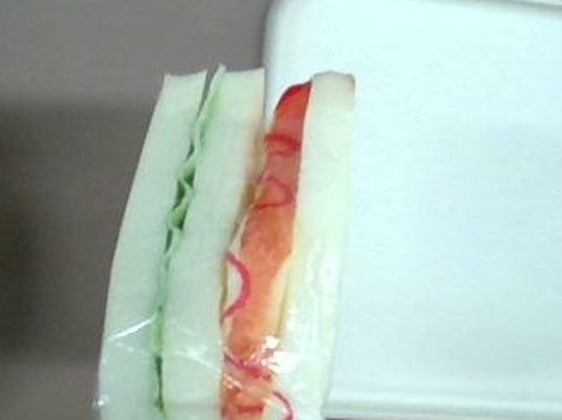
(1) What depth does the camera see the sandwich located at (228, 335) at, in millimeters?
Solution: 123
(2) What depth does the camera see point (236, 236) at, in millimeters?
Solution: 130
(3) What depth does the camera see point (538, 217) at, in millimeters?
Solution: 401
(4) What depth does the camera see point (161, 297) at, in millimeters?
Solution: 126
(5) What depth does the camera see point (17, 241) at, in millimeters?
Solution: 389
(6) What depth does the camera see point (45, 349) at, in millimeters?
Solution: 408
